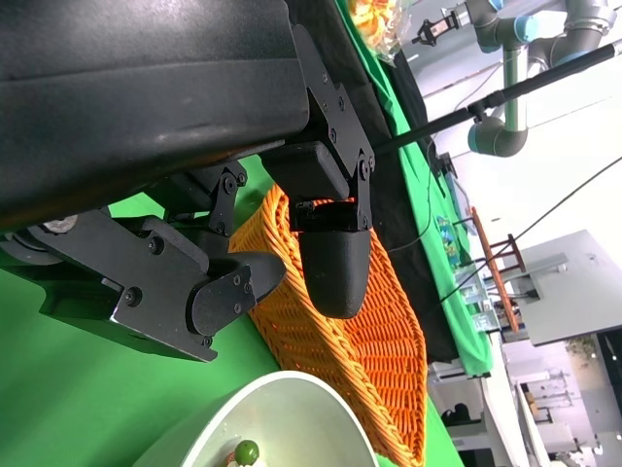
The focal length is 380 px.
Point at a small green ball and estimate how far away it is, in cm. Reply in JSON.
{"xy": [247, 451], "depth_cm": 24.4}
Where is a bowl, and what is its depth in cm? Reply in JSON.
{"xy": [301, 423], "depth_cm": 27.7}
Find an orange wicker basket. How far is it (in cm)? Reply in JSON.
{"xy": [370, 355], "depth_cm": 45.1}
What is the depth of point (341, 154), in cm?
12.9
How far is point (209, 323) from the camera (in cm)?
10.0
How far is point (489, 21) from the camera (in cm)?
115.0
